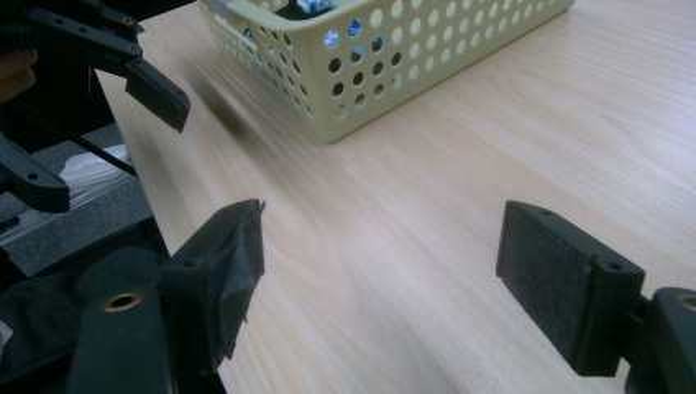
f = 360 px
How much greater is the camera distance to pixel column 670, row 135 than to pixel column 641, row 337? Roughly 0.140m.
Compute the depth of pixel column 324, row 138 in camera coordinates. Roughly 0.232m.
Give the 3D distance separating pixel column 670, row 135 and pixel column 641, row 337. Roughly 0.202m.
